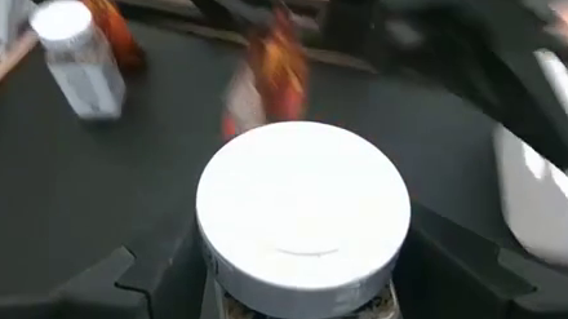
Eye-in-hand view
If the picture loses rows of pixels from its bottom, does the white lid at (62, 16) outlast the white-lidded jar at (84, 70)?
yes
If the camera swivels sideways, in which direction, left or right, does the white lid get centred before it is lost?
left
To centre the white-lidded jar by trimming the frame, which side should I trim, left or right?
right
